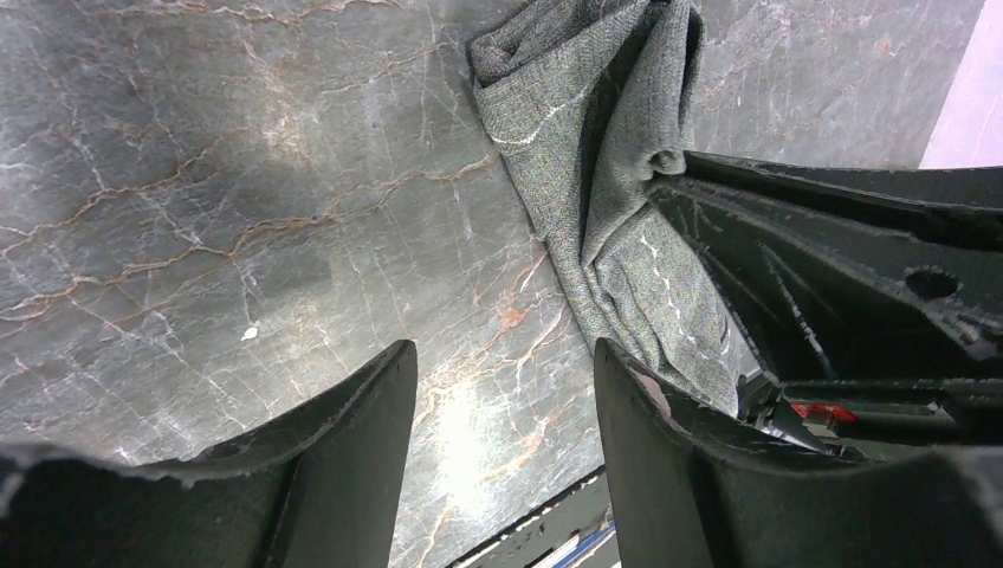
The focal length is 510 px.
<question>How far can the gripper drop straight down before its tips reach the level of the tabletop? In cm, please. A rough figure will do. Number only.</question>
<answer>5</answer>
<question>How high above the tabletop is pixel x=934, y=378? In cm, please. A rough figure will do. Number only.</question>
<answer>14</answer>
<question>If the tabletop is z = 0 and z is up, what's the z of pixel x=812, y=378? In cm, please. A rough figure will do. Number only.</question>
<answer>11</answer>
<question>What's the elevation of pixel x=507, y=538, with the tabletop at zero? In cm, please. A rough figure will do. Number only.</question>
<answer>0</answer>
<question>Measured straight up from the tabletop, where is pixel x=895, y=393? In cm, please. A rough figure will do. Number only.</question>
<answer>13</answer>
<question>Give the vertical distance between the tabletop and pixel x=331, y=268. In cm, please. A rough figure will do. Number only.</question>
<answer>0</answer>
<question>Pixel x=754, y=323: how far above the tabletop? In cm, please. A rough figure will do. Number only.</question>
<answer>9</answer>
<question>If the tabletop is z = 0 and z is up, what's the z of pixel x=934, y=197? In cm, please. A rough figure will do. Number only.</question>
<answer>12</answer>
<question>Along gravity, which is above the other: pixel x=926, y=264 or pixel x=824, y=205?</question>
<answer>pixel x=926, y=264</answer>
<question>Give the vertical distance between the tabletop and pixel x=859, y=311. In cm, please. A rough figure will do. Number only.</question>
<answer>12</answer>
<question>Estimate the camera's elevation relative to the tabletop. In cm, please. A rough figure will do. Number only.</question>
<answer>15</answer>
